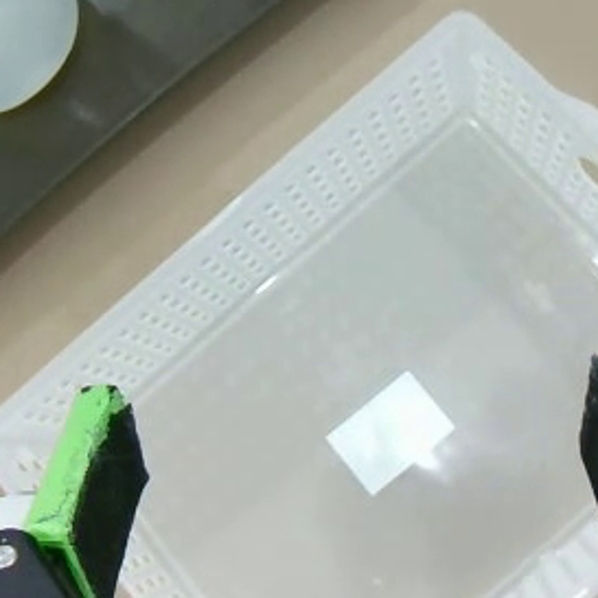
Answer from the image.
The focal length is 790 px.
Q: If something struck the white basket at (456, 141) on its left as seen in the photo, would the white basket at (456, 141) move toward the middle or the edge of the frame?
A: The edge
Q: To slide the small white label at (397, 430) away from the centre of the photo, which side of it should you push on, left or right?
A: Left
Q: After a quarter turn to the left, which edge would the white basket at (456, 141) be closer to, the bottom or top?
A: Top
